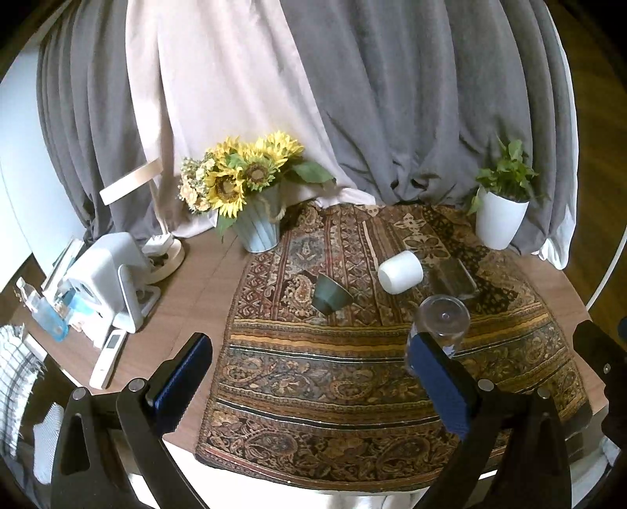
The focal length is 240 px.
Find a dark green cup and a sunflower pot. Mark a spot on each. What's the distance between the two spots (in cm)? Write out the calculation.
Dark green cup: at (330, 298), depth ≈ 38.5 cm
Sunflower pot: at (256, 227), depth ≈ 53.3 cm
Offset in the image plane ≈ 20.7 cm
Depth offset = 53.3 − 38.5 = 14.8 cm
Total distance = √(offset in the image plane² + depth offset²) = √(20.7² + 14.8²) = 25.4 cm
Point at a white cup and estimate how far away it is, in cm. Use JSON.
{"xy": [401, 271], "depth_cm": 39.9}
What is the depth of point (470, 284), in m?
0.355
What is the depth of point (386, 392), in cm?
29.2
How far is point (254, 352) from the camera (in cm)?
36.9
